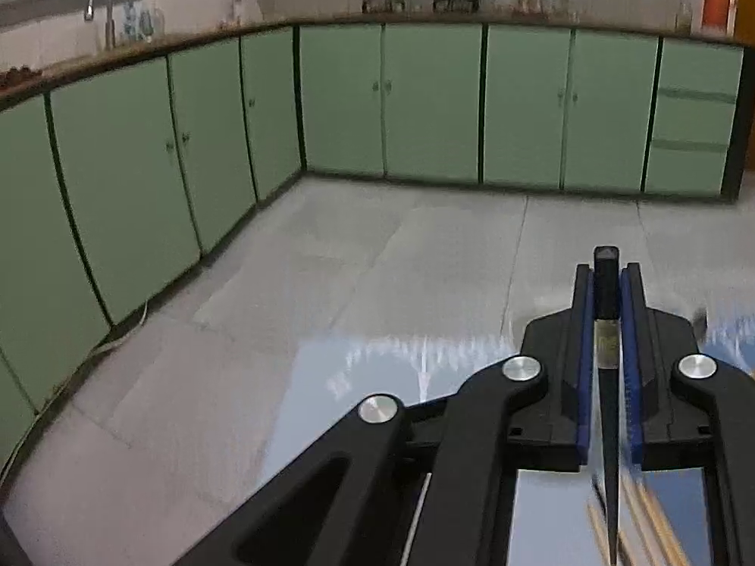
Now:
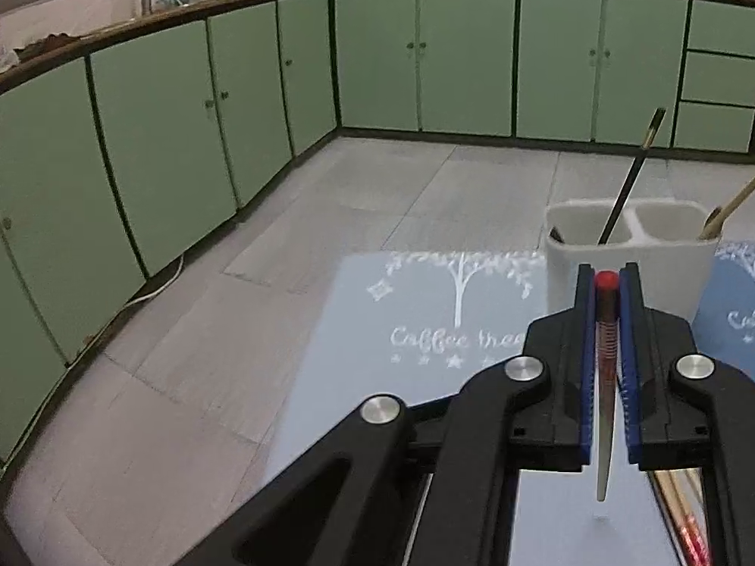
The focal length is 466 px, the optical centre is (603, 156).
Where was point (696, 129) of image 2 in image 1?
[667, 172]
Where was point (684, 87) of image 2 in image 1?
[655, 129]
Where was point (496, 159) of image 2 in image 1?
[464, 205]
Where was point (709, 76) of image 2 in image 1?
[680, 118]
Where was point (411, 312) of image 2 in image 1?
hidden
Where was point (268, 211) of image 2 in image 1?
[232, 257]
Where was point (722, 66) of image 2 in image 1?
[693, 107]
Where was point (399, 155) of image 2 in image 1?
[365, 200]
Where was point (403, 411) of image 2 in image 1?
on the gripper
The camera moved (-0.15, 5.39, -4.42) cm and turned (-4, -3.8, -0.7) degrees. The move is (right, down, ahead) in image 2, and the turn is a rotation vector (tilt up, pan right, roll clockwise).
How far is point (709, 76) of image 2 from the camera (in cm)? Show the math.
Match in image 1: (680, 118)
Lens distortion: small
Corrected for the turn = (680, 118) rotated by (4, 3.8, 0.7) degrees = (714, 85)
Shift in y = 85 - 76 = 9 px, too small to triangulate
Estimated depth ≈ 200.3 cm
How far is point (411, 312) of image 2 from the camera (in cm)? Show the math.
Match in image 1: hidden, so can't triangulate
Estimated depth ≈ 42.3 cm
